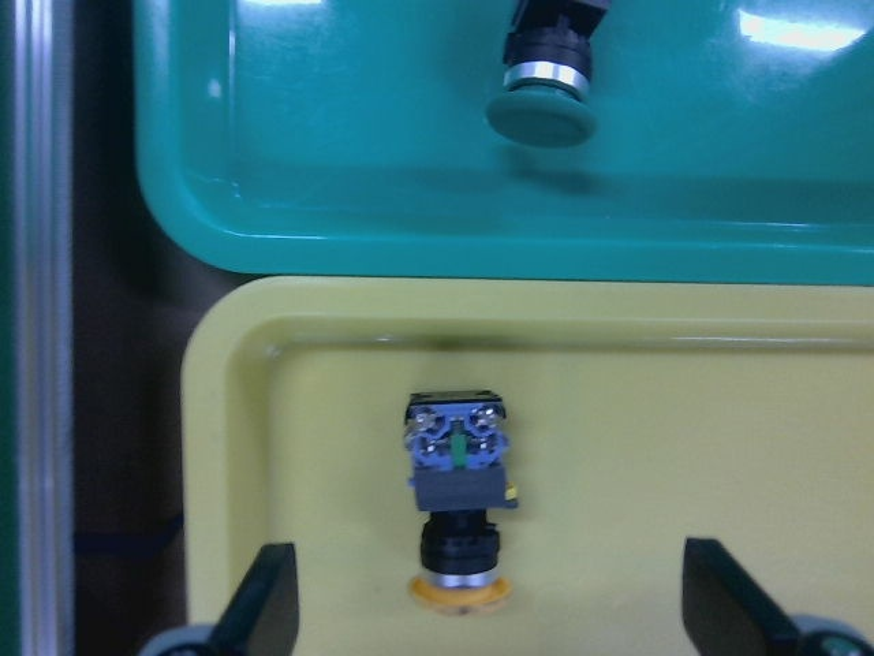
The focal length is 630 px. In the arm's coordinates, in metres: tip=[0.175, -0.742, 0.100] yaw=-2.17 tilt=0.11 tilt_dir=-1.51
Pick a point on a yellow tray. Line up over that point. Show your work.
Yellow tray: at (678, 410)
Going straight down, the gripper lands at: (461, 494)
Gap right in the image ≈ 0.092 m
Gap up in the image ≈ 0.022 m
Image right, in the arm's axes = (cos(yaw), sin(yaw)) = (cos(-2.17), sin(-2.17)) = (-0.564, -0.826)
Image up, in the arm's axes = (-sin(yaw), cos(yaw)) = (0.826, -0.564)
Move = gap right · image right + gap up · image up = 0.092 · (-0.564, -0.826) + 0.022 · (0.826, -0.564) = (-0.034, -0.088) m
Target = tip + move = (0.175, -0.742) + (-0.034, -0.088) = (0.141, -0.830) m
Distance to move = √((-0.034)² + (-0.088)²) = 0.094 m
Lined up before moving (within 0.02 m)? 0.094 ≥ 0.02, so no
